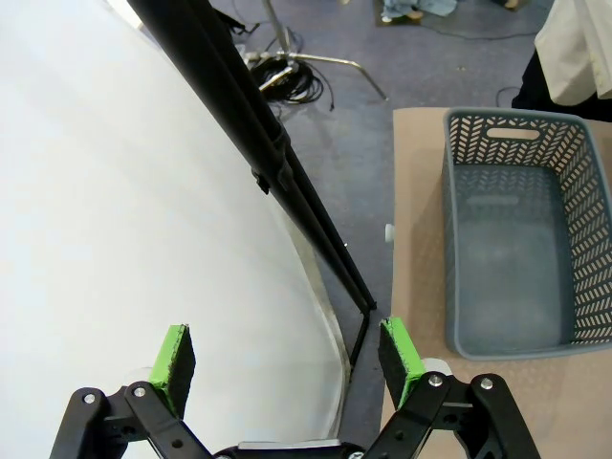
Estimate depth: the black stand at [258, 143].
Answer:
26 cm
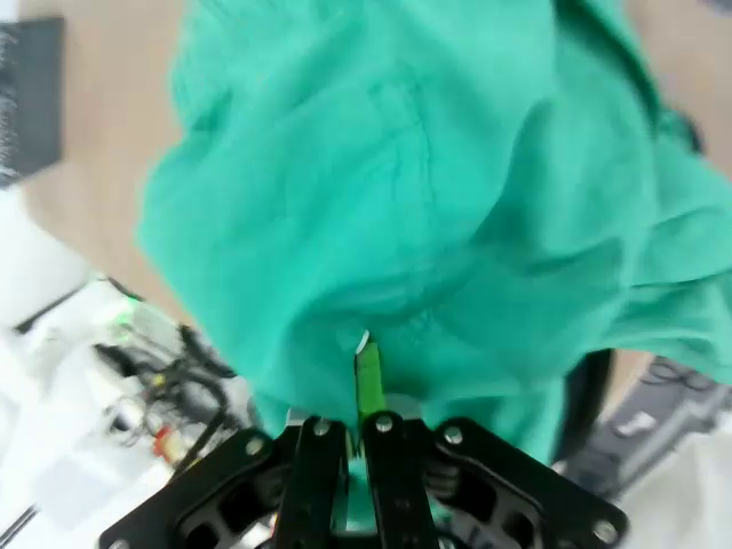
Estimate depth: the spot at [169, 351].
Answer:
96 cm
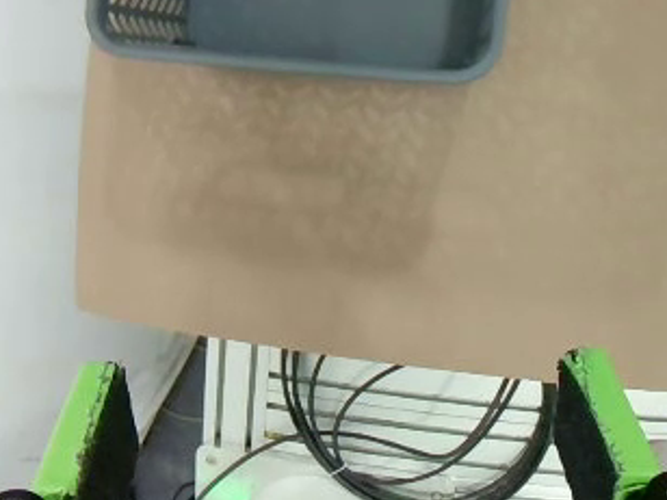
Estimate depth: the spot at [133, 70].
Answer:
53 cm
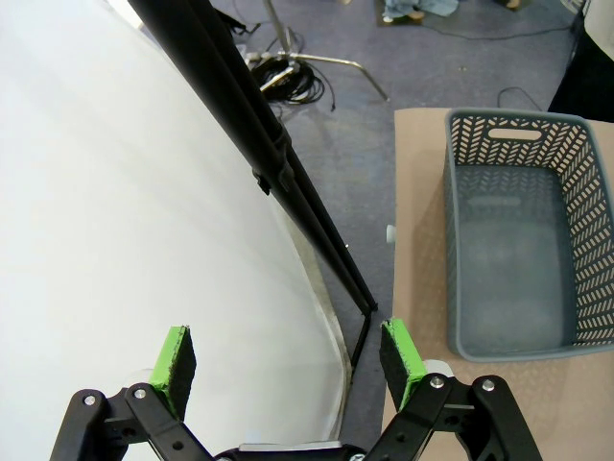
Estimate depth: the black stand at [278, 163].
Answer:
29 cm
